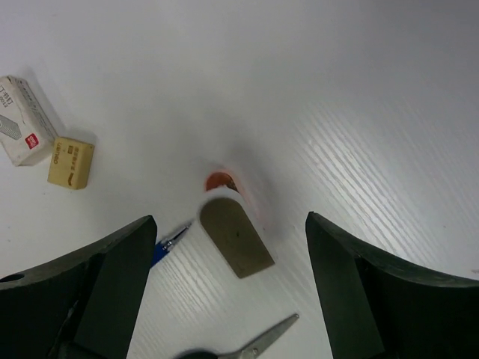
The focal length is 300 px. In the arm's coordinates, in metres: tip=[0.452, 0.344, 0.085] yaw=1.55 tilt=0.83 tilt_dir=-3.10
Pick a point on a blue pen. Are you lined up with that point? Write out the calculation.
Blue pen: pixel (167, 243)
Going straight down, the gripper lands at: (232, 217)
Error right in the picture ≈ -0.049 m
Error up in the picture ≈ -0.025 m
Picture right, in the arm's axes = (cos(yaw), sin(yaw)) = (cos(1.55), sin(1.55)) = (0.021, 1.000)
Picture up, in the arm's axes = (-sin(yaw), cos(yaw)) = (-1.000, 0.021)
Move = error right · picture right + error up · picture up = -0.049 · (0.021, 1.000) + (-0.025) · (-1.000, 0.021) = (0.024, -0.050) m
Target = tip + move = (0.452, 0.344) + (0.024, -0.050) = (0.476, 0.294) m
Distance to move = √(0.024² + (-0.050)²) = 0.055 m
Lined up (within 0.02 m)? 0.055 ≥ 0.02, so no
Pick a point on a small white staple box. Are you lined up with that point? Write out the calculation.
Small white staple box: pixel (27, 132)
Going straight down, the gripper lands at: (232, 217)
Error right in the picture ≈ -0.139 m
Error up in the picture ≈ 0.052 m
Picture right, in the arm's axes = (cos(yaw), sin(yaw)) = (cos(1.55), sin(1.55)) = (0.021, 1.000)
Picture up, in the arm's axes = (-sin(yaw), cos(yaw)) = (-1.000, 0.021)
Move = error right · picture right + error up · picture up = -0.139 · (0.021, 1.000) + 0.052 · (-1.000, 0.021) = (-0.055, -0.138) m
Target = tip + move = (0.452, 0.344) + (-0.055, -0.138) = (0.397, 0.206) m
Distance to move = √((-0.055)² + (-0.138)²) = 0.149 m
Lined up (within 0.02 m)? 0.149 ≥ 0.02, so no
